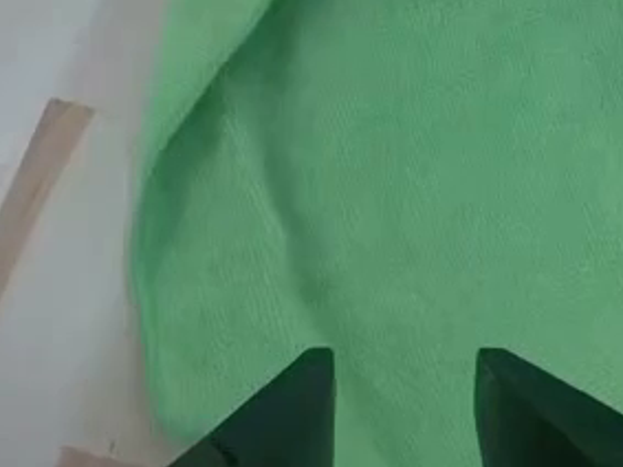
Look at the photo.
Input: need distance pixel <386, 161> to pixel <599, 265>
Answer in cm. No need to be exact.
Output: The straight-line distance between pixel <386, 161> and pixel <599, 265> is 7 cm.
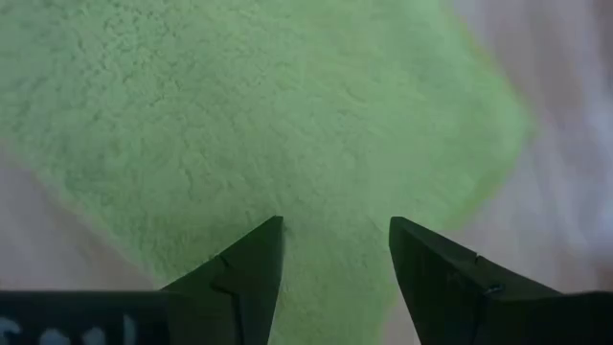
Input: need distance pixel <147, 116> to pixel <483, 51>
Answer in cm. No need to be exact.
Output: The straight-line distance between pixel <147, 116> and pixel <483, 51> is 14 cm.
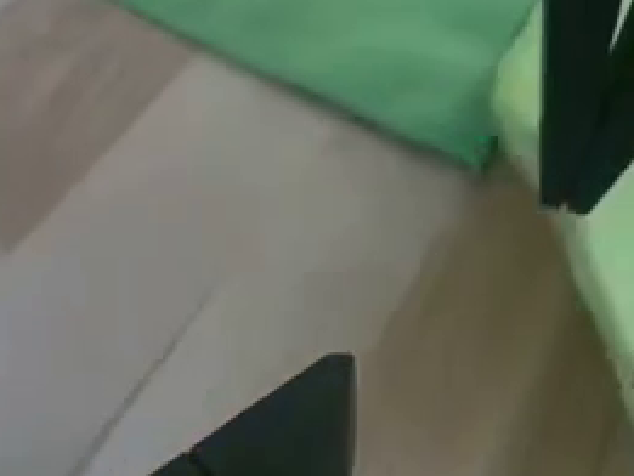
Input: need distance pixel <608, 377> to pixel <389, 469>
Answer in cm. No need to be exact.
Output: The straight-line distance between pixel <608, 377> and pixel <389, 469> is 8 cm.
